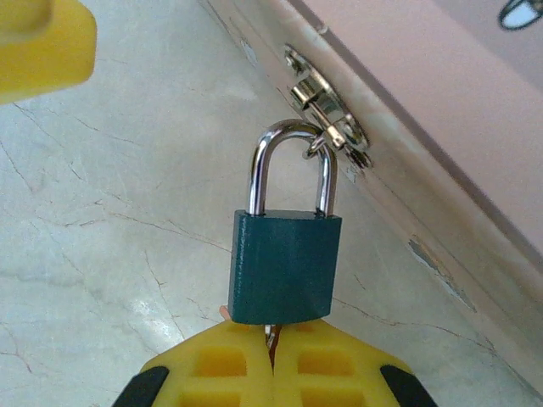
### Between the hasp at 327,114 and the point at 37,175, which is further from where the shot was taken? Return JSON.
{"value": "point at 37,175"}

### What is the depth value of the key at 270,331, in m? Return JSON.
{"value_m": 0.077}

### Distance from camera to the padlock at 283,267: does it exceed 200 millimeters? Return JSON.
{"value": false}

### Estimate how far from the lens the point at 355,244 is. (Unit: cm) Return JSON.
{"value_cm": 12.4}

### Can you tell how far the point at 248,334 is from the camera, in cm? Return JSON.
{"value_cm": 7.6}

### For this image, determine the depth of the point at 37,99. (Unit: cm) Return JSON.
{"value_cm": 16.8}

